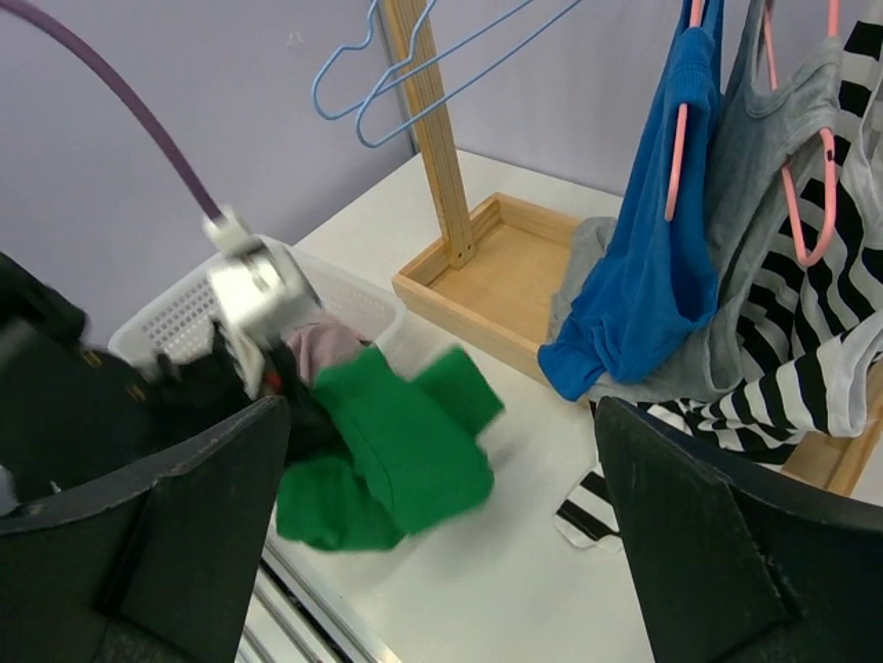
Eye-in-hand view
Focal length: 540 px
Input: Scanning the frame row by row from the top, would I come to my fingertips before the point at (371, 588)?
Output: yep
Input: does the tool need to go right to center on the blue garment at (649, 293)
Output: yep
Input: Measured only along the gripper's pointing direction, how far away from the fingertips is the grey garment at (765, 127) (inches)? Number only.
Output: 9.2
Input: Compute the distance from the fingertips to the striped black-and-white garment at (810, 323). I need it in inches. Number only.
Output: 15.6
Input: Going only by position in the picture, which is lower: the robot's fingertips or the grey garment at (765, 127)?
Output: the robot's fingertips
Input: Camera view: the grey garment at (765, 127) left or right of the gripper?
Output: right
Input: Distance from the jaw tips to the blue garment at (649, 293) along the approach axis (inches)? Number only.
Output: 9.2
